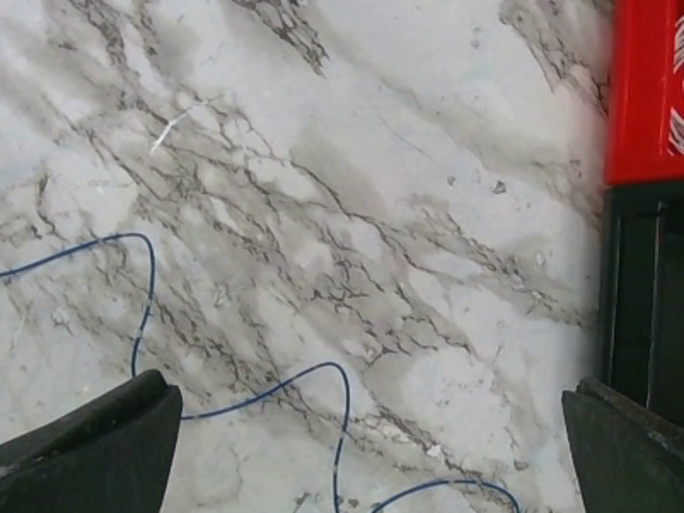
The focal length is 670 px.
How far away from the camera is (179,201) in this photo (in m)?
0.312

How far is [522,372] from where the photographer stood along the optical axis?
32.1cm

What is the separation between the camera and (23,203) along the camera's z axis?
0.992ft

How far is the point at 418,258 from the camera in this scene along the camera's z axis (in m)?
0.323

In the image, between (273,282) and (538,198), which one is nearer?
(273,282)

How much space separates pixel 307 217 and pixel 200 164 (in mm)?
54

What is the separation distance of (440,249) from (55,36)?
200 millimetres

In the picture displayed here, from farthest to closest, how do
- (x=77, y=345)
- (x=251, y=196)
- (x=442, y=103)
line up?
(x=442, y=103), (x=251, y=196), (x=77, y=345)

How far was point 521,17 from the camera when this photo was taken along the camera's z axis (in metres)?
0.350

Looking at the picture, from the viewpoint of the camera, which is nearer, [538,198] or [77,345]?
[77,345]

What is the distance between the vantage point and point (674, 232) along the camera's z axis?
13.18 inches

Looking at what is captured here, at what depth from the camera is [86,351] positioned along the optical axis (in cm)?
29.6

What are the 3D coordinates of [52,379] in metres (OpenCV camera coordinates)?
(-0.124, 0.053, 0.292)

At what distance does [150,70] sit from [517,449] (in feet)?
0.813

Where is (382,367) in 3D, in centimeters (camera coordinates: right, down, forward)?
(1.9, 5.2, 31.2)

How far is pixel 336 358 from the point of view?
310mm

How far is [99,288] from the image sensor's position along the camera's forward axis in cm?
30.1

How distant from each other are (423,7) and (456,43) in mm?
24

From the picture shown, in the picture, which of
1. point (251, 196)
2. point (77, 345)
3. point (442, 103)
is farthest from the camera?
point (442, 103)

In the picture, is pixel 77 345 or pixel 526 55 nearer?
pixel 77 345

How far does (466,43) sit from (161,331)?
206 millimetres

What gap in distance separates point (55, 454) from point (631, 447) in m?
0.090

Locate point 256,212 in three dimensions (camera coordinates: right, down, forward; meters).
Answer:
(-0.039, -0.020, 0.316)
